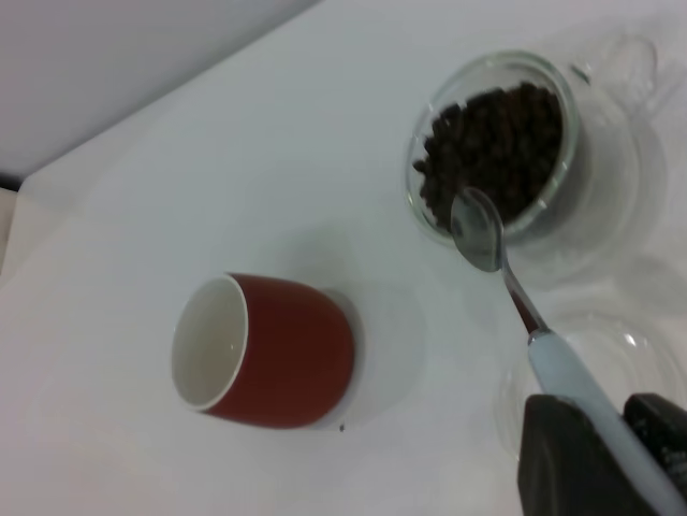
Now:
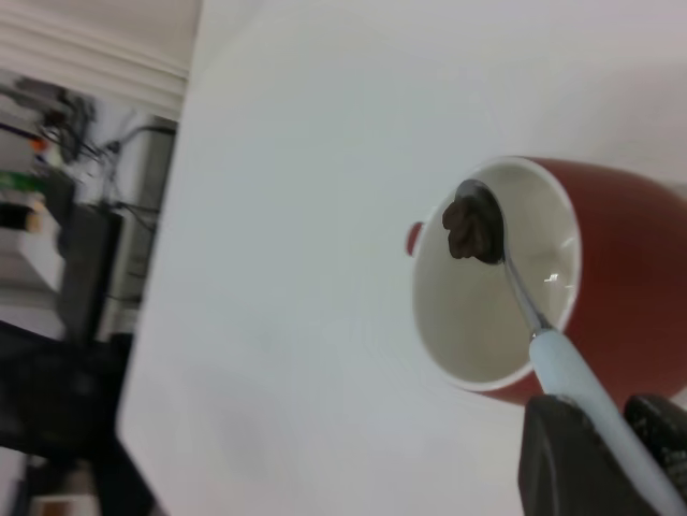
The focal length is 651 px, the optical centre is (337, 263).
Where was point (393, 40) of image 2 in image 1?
[171, 226]
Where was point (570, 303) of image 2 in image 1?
[246, 336]
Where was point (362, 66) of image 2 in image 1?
[151, 245]
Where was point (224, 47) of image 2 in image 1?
[40, 245]
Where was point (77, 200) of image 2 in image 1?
out of view
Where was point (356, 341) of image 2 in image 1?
[157, 444]
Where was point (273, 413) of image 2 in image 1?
out of view
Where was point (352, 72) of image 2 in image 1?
[144, 250]
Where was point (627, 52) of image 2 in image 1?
[297, 219]
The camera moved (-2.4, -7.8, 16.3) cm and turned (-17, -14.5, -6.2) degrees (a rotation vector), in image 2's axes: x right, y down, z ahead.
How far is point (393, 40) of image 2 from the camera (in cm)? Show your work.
In image 1: (171, 226)
Lens distortion: small
Without the rotation = (171, 226) rotated by (17, 14.5, 6.2) degrees = (351, 17)
Disparity in x = 351 − 393 = -42 px
Pixels from centre = 351 − 337 = 14 px
Depth = (focal length × move right − pixels from centre × move ahead) / disparity = (651 × (-2.4) − 14 × 16.3) / (-42) = (-1562.4 − 228.2) / (-42) = -1790.6 / (-42) = 42.6 cm
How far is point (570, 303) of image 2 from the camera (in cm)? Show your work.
In image 1: (246, 336)
Lens distortion: small
Without the rotation = (246, 336) rotated by (17, 14.5, 6.2) degrees = (416, 139)
Disparity in y = 139 − 303 = -164 px
Pixels from centre = 139 − 263 = -124 px
Depth = (focal length × move down − pixels from centre × move ahead) / disparity = (651 × (-7.8) − (-124) × 16.3) / (-164) = (-5077.8 − (-2021.2)) / (-164) = -3056.6 / (-164) = 18.6 cm
